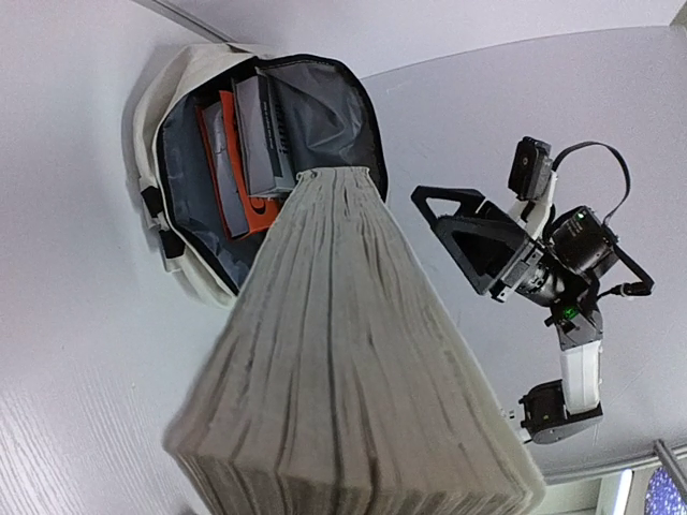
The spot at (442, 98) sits 75 centimeters from the camera.
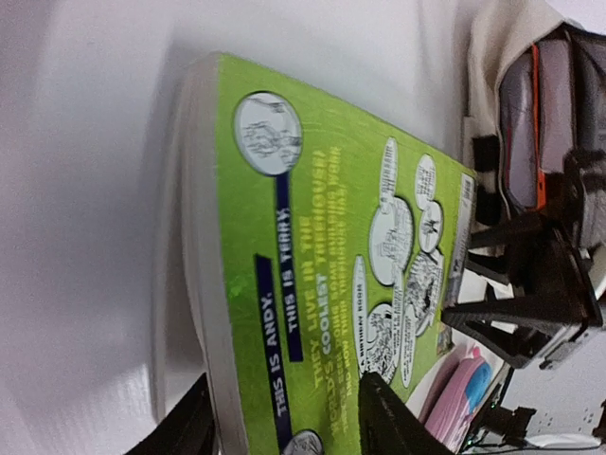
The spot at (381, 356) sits 13 centimeters from the camera.
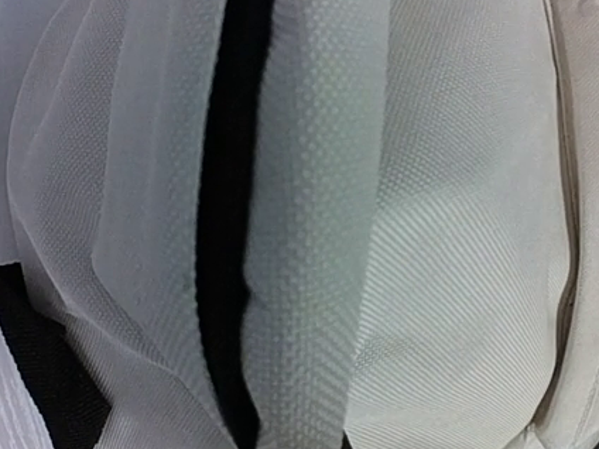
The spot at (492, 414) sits 15 centimeters from the camera.
